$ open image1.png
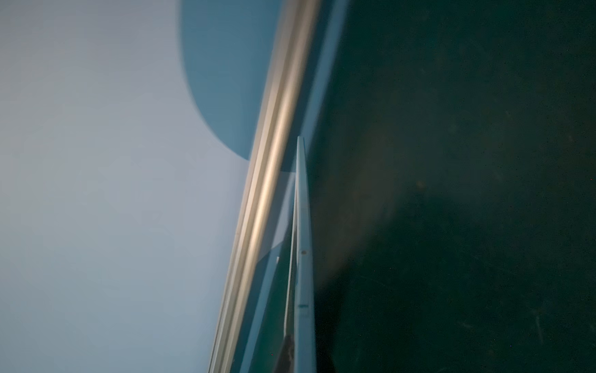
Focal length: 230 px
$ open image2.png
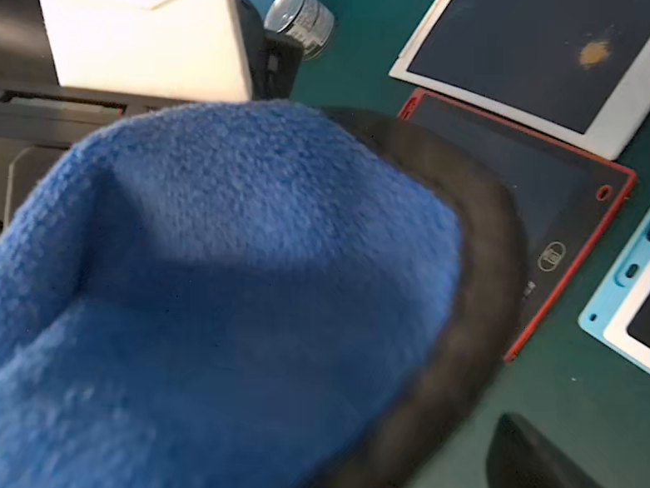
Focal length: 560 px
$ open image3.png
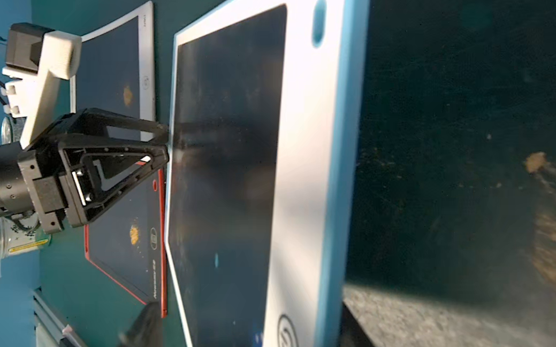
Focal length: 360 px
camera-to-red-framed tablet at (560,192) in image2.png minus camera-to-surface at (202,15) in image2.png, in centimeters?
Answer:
by 32.6 centimeters
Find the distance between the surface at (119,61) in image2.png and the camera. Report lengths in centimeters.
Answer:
That's 12.5 centimeters.
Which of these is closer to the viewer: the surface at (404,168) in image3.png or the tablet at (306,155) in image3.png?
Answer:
The tablet at (306,155) in image3.png is closer to the camera.
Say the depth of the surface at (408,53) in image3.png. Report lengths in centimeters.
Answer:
Depth: 18.7 centimeters.
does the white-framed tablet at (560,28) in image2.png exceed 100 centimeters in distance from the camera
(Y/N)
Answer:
N
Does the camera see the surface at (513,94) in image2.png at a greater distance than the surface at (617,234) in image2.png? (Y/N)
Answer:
Y
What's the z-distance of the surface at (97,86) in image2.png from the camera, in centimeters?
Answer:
Around 13.2 centimeters.
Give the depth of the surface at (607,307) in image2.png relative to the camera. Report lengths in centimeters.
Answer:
39.7 centimeters.
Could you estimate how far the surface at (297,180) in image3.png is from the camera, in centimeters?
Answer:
9.3 centimeters.
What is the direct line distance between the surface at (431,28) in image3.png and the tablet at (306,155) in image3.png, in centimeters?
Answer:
The distance is about 12.8 centimeters.
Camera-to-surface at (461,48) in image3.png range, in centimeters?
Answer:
That's 17.2 centimeters.
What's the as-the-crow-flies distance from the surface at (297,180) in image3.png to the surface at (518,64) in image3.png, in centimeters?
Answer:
Around 12.4 centimeters, point to point.
